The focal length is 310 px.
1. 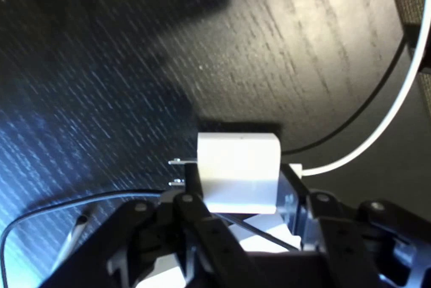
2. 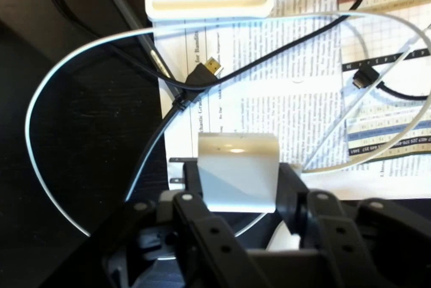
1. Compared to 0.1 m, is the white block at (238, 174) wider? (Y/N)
N
